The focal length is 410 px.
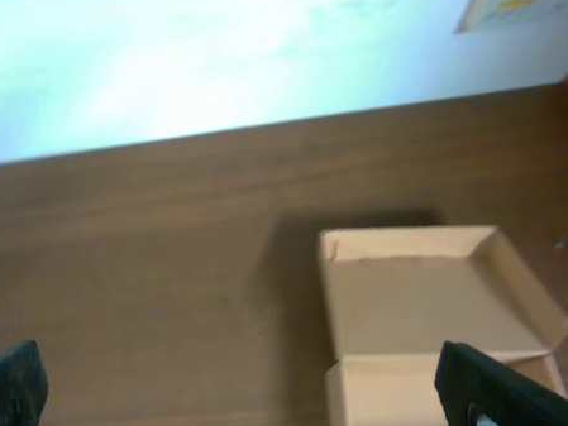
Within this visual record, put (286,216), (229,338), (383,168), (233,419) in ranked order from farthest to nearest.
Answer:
(383,168)
(286,216)
(229,338)
(233,419)

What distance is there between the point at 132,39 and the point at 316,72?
240mm

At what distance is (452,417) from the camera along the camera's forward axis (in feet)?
0.307

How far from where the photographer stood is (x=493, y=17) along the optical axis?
52.7cm

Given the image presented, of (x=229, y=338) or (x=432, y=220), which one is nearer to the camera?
(x=229, y=338)

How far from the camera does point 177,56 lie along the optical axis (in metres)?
0.485

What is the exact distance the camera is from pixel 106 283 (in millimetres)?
512

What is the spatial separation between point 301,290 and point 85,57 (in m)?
0.382

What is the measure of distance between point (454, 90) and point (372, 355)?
432 mm

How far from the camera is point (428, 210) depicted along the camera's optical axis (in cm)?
57.3

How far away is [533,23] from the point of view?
549mm

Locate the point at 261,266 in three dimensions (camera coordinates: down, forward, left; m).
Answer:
(0.068, 0.530, 0.030)

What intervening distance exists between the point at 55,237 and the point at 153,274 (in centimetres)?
15.6

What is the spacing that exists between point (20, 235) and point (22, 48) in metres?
0.252

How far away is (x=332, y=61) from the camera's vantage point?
54.2 centimetres

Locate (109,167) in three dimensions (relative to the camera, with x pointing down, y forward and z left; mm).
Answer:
(-68, 591, 261)

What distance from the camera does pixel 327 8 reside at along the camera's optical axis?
46.9 centimetres

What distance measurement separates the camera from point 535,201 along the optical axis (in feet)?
1.914

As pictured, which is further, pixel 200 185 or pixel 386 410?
pixel 200 185

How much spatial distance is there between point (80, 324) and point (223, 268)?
190mm

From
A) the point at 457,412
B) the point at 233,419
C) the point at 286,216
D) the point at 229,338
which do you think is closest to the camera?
the point at 457,412

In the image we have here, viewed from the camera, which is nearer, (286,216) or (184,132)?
(286,216)

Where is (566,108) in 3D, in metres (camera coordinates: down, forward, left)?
(-0.159, 0.657, -0.423)
